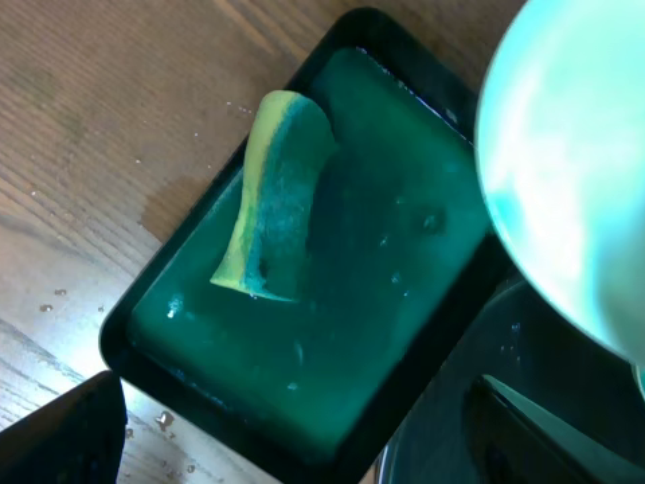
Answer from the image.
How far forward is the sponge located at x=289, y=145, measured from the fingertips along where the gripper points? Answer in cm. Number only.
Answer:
17.0
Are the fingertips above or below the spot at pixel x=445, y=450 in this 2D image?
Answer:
above
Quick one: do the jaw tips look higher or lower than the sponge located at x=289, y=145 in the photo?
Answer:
lower
